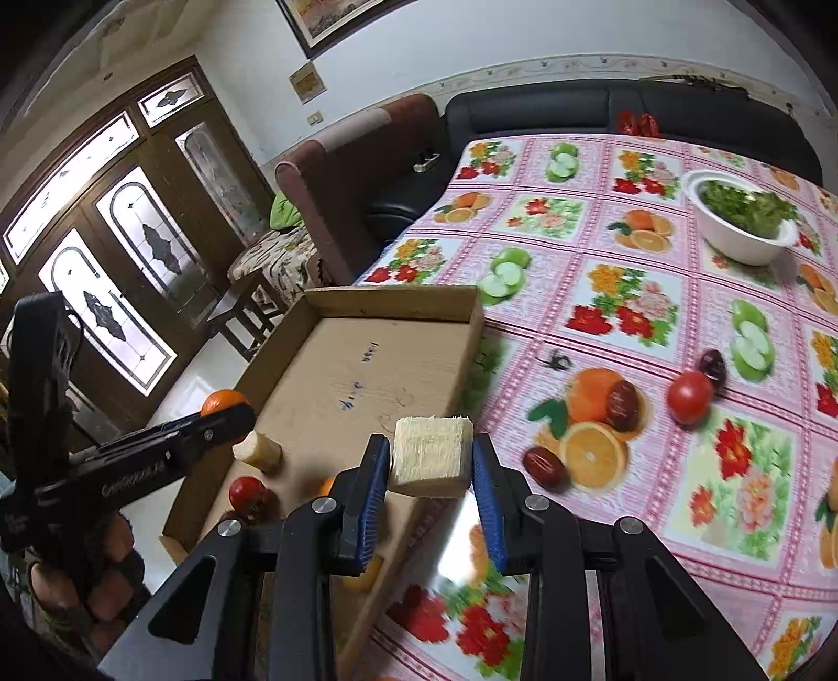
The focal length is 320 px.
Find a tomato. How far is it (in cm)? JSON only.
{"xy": [249, 493], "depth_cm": 19.6}
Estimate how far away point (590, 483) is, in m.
0.163
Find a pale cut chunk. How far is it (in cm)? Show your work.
Pixel: (432, 448)
Edge pixels: (393, 454), (471, 458)
Size in pixels = √((471 - 393)² + (458 - 454)²) = 78 px
Actual size ≈ 2.7 cm
Distance from the camera = focal length × actual size / size in pixels = 320 × 2.7 / 78 = 11.1 cm
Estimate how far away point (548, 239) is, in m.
0.314
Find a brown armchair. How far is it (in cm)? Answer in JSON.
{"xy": [330, 176], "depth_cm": 110.2}
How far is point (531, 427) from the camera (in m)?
0.200
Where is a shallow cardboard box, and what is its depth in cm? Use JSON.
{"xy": [353, 360], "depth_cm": 28.8}
